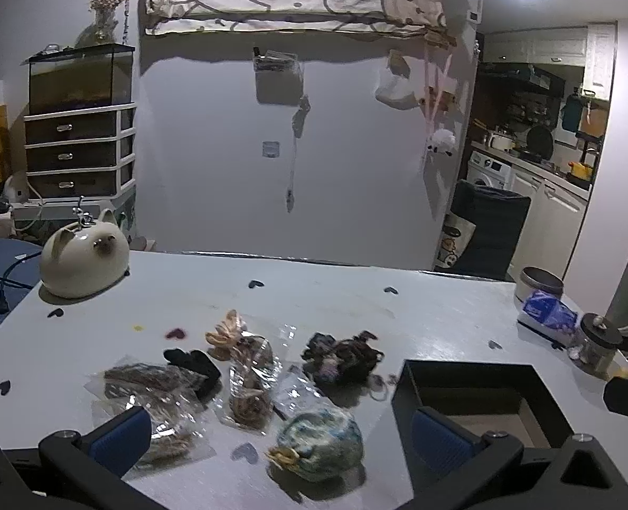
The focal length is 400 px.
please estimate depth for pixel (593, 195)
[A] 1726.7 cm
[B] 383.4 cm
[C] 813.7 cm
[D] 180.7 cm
[D]
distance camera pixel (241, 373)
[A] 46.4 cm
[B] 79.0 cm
[A]
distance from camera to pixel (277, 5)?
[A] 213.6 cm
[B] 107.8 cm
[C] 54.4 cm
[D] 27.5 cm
[B]
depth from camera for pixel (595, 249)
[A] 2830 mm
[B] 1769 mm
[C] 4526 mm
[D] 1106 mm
[B]
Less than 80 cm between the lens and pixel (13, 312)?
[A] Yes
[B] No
[A]
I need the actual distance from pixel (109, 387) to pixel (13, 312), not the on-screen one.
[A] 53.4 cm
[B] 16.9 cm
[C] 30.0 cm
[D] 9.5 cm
[C]
